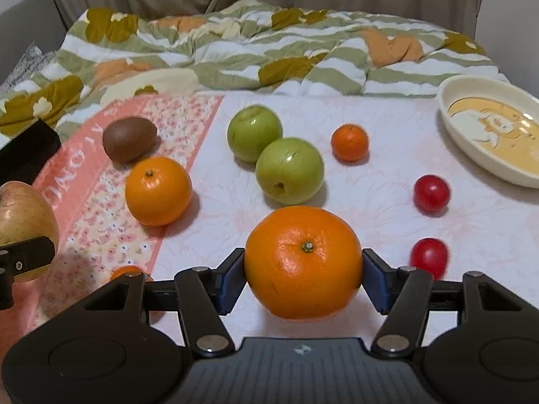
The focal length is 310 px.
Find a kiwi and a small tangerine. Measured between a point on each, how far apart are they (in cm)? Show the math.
Kiwi: pixel (129, 138), depth: about 28.0 cm
Small tangerine: pixel (350, 142), depth: about 27.3 cm
Gap in the image plane: about 22.0 cm
Depth gap = 28.0 - 27.3 = 0.7 cm
Distance = sqrt(gap in the image plane^2 + depth gap^2) = sqrt(22.0^2 + 0.7^2) = 22.0 cm
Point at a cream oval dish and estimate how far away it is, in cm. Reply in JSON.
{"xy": [507, 133], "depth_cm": 31.0}
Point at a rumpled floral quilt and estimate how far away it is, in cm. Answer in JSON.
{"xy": [215, 47], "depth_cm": 85.4}
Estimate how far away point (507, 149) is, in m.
0.29
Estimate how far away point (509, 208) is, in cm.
24.3
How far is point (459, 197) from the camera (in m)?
0.26
